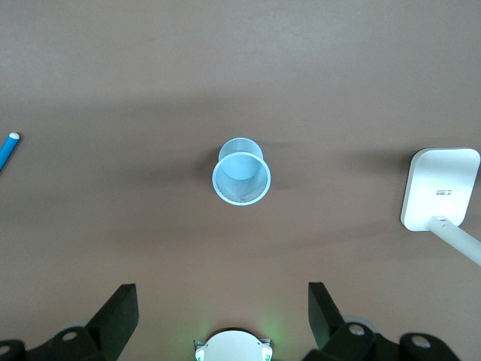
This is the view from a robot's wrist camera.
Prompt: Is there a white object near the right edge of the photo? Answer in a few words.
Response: Yes, there is.

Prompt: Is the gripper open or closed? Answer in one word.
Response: Open

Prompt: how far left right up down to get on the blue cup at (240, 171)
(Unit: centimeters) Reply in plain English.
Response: Needs 1.2 cm right and 3.4 cm up to point at the blue cup at (240, 171).

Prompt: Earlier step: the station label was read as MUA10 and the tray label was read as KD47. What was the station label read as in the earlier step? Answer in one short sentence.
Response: The station label was read as MUA10.

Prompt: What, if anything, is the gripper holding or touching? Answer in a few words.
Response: Nothing at all

